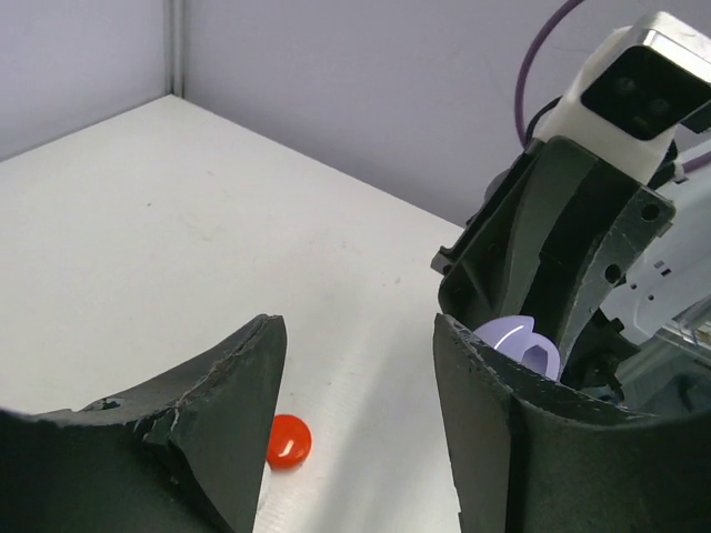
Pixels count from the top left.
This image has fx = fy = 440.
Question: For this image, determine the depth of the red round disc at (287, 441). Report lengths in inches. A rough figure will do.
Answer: 15 inches

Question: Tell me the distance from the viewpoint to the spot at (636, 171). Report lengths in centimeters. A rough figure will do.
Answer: 21 centimeters

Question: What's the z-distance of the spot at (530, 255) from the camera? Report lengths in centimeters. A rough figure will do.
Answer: 19 centimeters

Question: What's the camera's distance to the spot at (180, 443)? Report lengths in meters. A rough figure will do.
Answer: 0.07 meters

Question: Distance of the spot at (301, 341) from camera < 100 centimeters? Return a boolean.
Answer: True

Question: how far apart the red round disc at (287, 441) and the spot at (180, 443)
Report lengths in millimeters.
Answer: 347 millimeters

